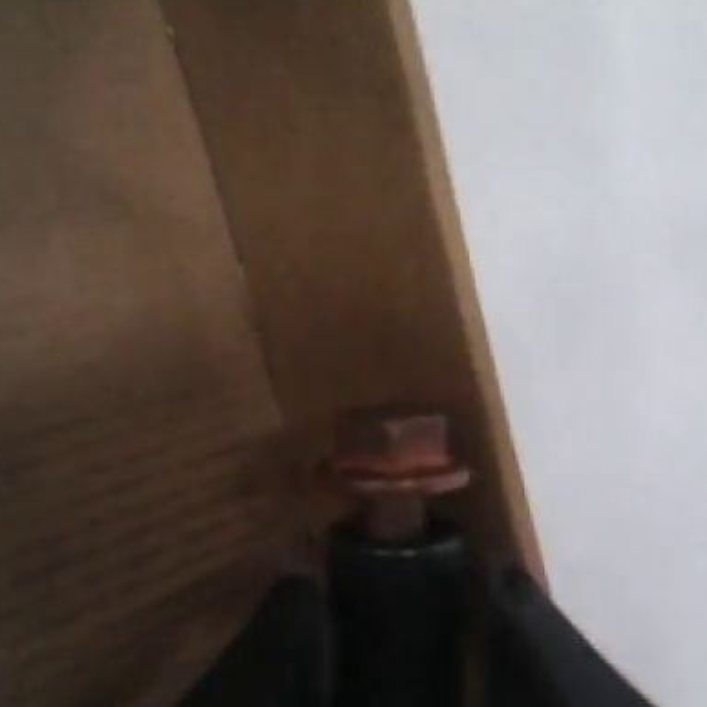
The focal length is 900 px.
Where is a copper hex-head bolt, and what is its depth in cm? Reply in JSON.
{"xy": [390, 461], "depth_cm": 10.7}
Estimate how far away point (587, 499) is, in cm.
21.8
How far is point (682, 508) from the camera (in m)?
0.24
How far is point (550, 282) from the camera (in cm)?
21.0
